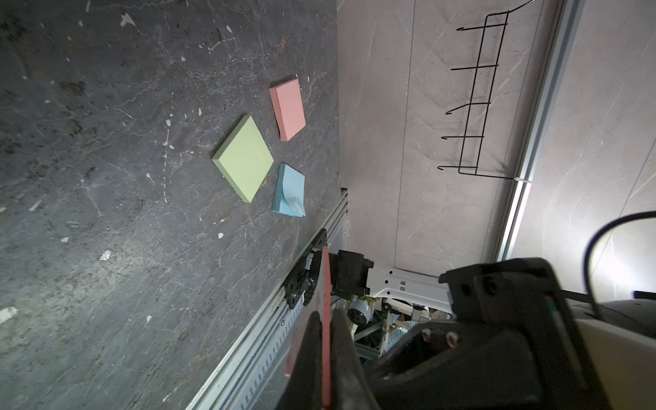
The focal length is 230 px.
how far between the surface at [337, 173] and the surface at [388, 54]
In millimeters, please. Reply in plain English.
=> As the crow flies, the surface at [337, 173] to the surface at [388, 54] is 325 mm.
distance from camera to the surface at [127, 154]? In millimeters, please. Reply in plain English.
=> The surface at [127, 154] lies at roughly 180 mm from the camera.
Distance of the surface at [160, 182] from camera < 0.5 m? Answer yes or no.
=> yes
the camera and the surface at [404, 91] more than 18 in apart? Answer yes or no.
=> yes
